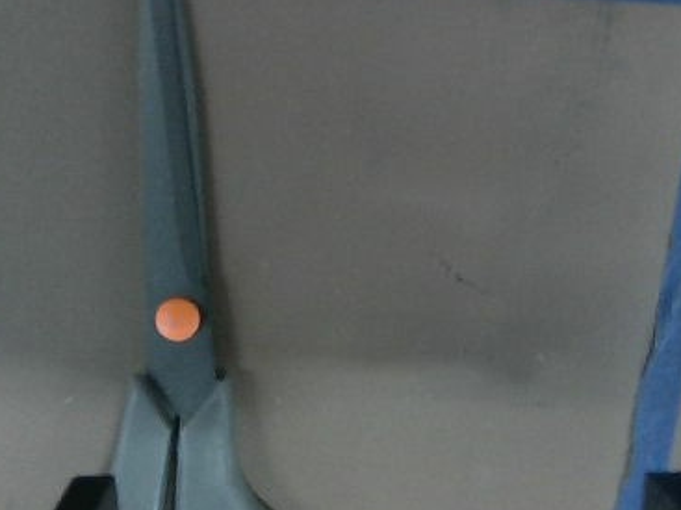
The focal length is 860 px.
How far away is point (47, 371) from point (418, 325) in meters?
0.091

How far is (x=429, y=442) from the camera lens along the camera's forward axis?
0.696ft

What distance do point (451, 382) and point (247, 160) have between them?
0.238 ft

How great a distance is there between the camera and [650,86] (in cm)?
19.4

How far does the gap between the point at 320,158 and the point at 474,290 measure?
0.157ft

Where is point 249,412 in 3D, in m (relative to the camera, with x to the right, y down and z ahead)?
(-0.022, 0.039, 0.211)

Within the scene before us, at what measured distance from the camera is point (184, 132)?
0.192m

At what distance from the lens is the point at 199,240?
0.196 metres

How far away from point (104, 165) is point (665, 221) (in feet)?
0.428

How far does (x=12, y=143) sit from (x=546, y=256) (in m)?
0.127

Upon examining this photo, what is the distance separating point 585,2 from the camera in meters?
0.190

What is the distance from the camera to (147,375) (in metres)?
0.203

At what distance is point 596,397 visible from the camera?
8.26 inches

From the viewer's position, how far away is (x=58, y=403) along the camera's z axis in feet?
0.690

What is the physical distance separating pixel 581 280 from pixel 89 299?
0.384 feet

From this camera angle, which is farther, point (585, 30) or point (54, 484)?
point (54, 484)

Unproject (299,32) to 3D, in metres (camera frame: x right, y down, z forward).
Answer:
(-0.009, -0.050, 0.191)

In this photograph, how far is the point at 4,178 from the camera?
19.8 cm

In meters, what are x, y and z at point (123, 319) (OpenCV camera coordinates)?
(-0.053, 0.016, 0.206)
